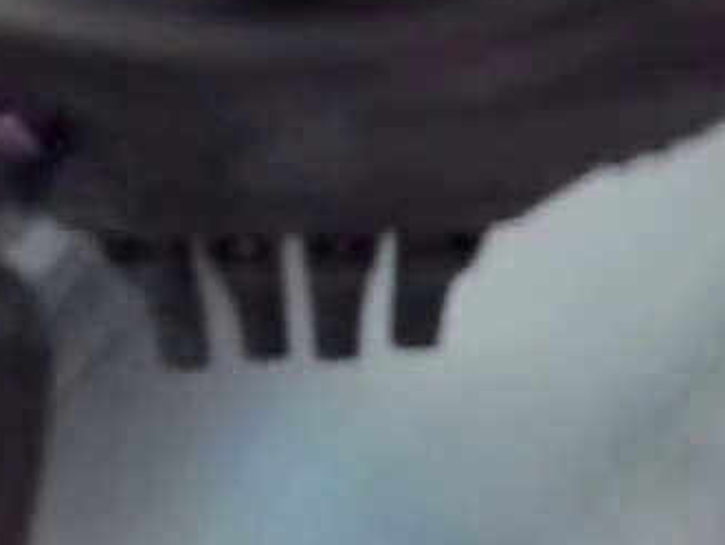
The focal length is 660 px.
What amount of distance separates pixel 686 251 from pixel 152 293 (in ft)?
1.050

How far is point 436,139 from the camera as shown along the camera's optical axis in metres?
0.060

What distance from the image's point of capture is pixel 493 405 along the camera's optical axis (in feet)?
1.114

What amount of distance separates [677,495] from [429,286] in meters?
0.267

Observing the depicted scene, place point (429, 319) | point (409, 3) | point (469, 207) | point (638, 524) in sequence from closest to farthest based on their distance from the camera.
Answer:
point (409, 3), point (469, 207), point (429, 319), point (638, 524)

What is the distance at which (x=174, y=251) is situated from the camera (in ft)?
0.286

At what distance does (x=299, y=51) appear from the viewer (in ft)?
0.168

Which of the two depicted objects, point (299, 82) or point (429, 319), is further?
point (429, 319)

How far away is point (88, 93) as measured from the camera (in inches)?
2.11

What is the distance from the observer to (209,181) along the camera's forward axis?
65 millimetres

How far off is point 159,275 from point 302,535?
28.4 centimetres

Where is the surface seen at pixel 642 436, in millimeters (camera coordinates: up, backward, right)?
(-80, -320, 136)

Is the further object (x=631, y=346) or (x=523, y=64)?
(x=631, y=346)

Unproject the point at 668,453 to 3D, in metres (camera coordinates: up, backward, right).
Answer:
(-0.087, -0.315, 0.146)

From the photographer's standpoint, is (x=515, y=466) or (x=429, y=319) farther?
(x=515, y=466)

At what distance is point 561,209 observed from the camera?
369 millimetres

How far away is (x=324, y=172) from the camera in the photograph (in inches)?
2.51

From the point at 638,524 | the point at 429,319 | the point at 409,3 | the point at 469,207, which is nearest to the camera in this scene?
the point at 409,3

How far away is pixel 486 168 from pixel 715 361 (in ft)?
1.017

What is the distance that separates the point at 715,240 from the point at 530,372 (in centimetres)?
11.3

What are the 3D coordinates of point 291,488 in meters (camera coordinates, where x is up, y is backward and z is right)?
(-0.117, -0.346, -0.039)

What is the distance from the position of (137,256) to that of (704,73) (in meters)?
0.065

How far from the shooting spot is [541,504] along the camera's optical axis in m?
0.318
